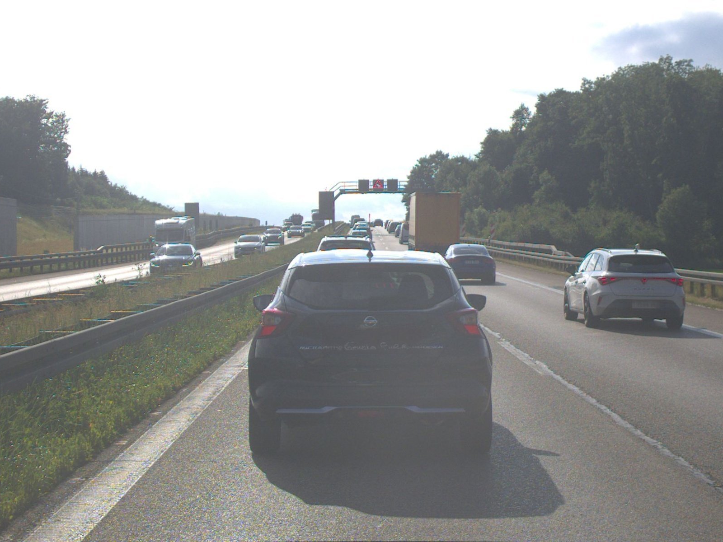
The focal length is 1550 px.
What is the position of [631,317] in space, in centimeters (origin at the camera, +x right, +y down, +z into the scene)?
(481, 83, 2756)

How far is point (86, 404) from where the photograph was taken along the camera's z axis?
12103mm

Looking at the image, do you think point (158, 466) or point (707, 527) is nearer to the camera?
point (707, 527)

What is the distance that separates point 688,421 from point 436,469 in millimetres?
3719

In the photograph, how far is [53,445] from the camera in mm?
9742

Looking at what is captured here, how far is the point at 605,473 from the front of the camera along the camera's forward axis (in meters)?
10.4

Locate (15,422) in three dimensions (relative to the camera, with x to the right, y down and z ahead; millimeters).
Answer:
(-2165, 941, 9710)

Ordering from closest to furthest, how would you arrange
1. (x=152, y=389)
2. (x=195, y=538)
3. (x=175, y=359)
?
(x=195, y=538)
(x=152, y=389)
(x=175, y=359)

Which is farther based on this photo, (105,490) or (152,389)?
(152,389)

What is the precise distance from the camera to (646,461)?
35.4 ft

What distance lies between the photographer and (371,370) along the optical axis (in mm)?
10465

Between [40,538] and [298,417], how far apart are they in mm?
2750

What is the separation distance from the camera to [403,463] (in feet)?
35.3

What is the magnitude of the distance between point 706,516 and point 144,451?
4434 mm

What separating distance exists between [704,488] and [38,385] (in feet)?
16.1

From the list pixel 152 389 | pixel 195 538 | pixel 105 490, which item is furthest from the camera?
pixel 152 389

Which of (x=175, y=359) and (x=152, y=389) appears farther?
(x=175, y=359)

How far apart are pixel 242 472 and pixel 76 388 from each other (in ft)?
7.15

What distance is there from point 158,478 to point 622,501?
3008 mm

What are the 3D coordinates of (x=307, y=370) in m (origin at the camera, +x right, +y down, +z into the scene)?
(-0.37, 0.67, 10.55)

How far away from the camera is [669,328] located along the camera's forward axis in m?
28.1

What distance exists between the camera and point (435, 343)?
34.5 ft

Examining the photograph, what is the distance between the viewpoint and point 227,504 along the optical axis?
355 inches
